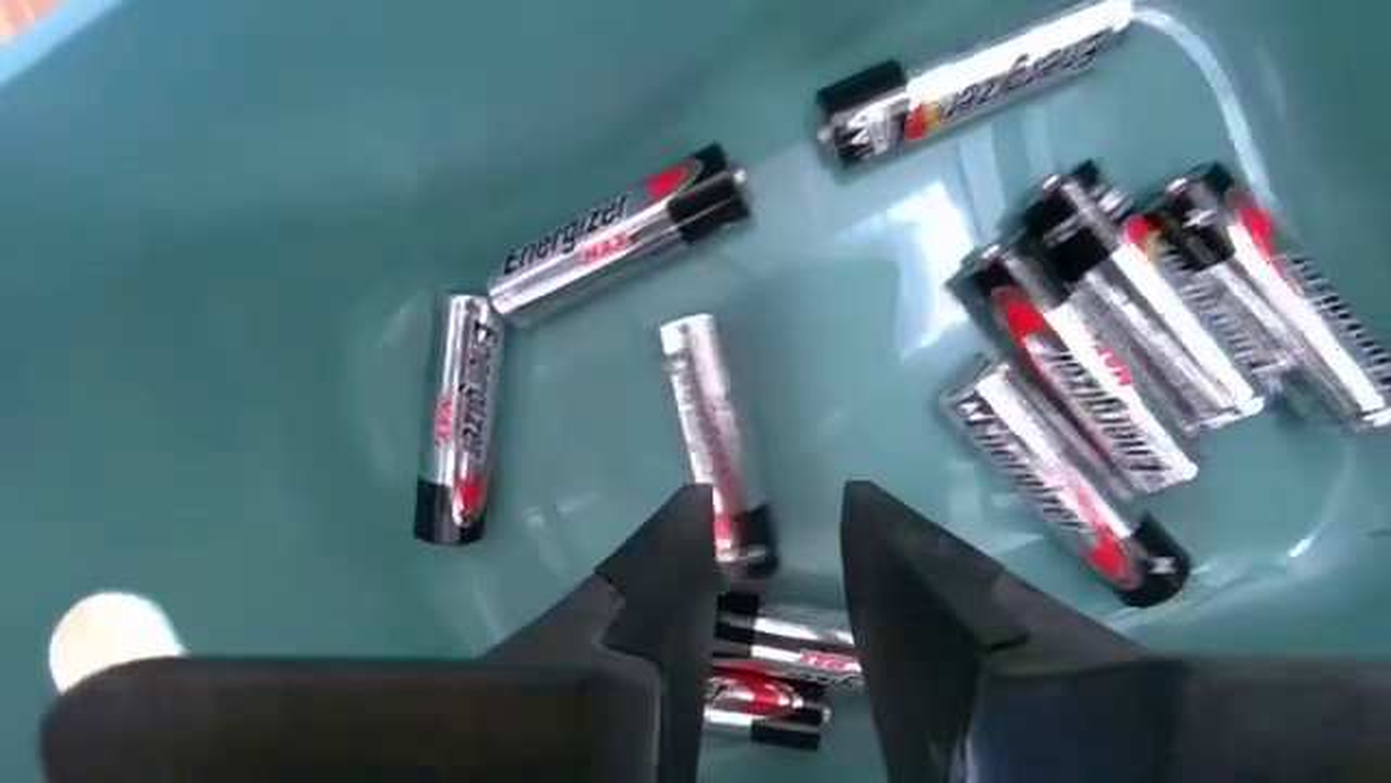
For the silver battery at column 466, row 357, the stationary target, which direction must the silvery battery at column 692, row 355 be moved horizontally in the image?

Left

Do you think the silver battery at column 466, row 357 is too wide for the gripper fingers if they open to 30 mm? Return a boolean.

False

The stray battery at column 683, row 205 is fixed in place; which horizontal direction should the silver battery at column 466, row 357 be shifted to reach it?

Right

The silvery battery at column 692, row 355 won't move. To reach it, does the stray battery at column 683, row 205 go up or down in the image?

Down

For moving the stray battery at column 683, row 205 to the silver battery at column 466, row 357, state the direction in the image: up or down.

Down

